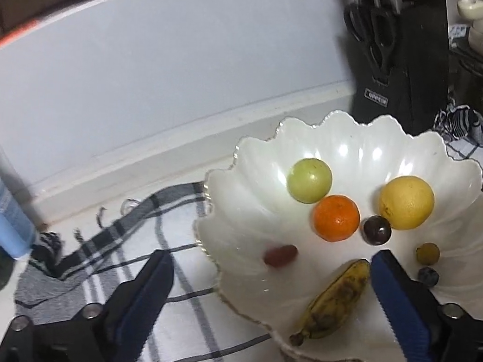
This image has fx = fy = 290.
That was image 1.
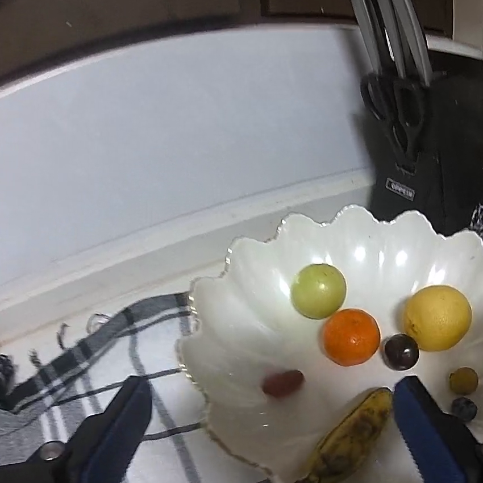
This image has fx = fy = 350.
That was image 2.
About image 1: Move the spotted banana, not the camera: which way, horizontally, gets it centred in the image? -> left
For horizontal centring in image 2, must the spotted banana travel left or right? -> left
